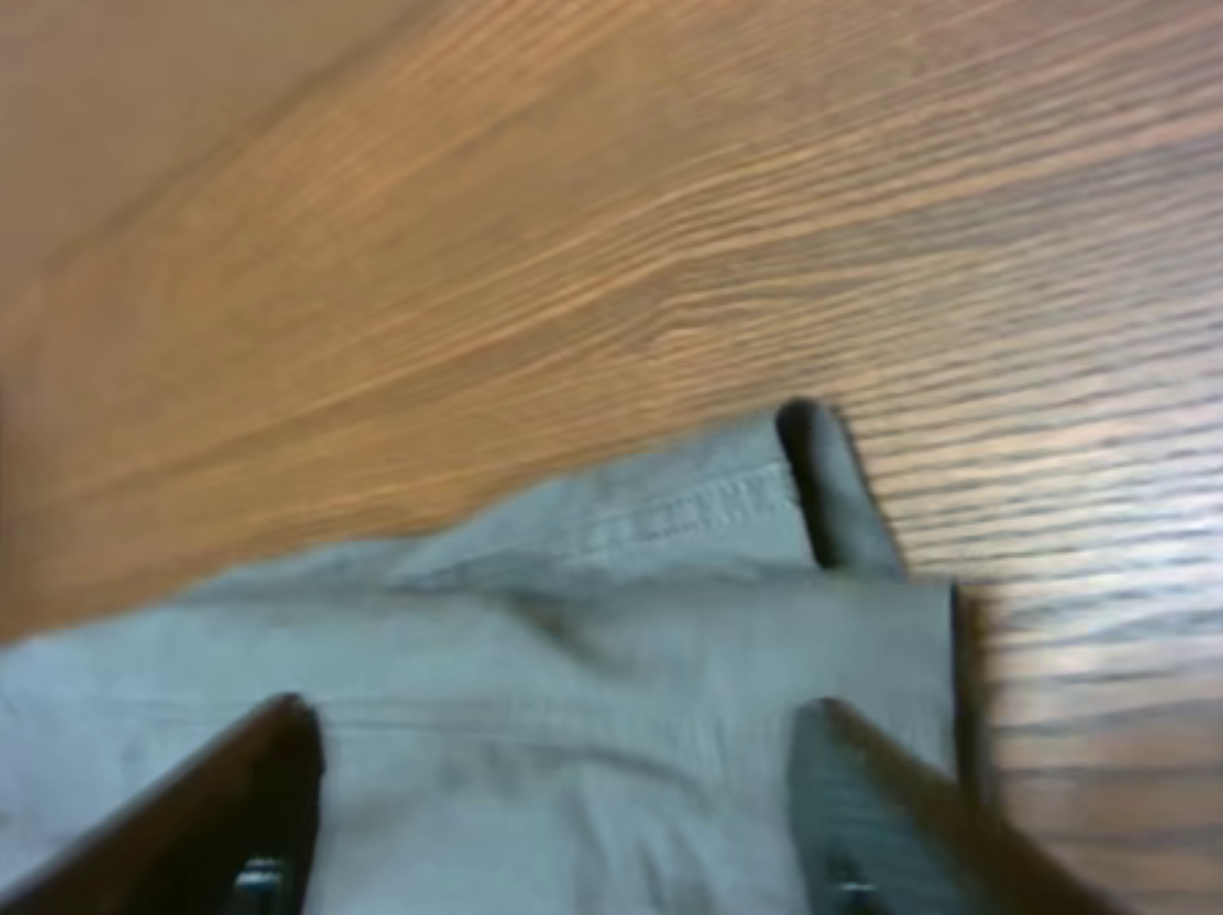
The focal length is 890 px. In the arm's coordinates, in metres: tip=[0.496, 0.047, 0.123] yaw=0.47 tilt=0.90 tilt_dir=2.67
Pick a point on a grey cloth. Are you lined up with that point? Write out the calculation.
Grey cloth: at (556, 658)
Going straight down, the gripper lands at: (895, 697)
Error right in the image ≈ -0.087 m
Error up in the image ≈ 0.007 m
Image right, in the arm's axes = (cos(yaw), sin(yaw)) = (cos(0.47), sin(0.47)) = (0.892, 0.453)
Image up, in the arm's axes = (-sin(yaw), cos(yaw)) = (-0.453, 0.892)
Move = error right × image right + error up × image up = -0.087 × (0.892, 0.453) + 0.007 × (-0.453, 0.892) = (-0.081, -0.033) m
Goal = tip + move = (0.496, 0.047) + (-0.081, -0.033) = (0.415, 0.014) m
Length of the move = √((-0.081)² + (-0.033)²) = 0.087 m
Lined up (within 0.02 m)? 0.087 ≥ 0.02, so no
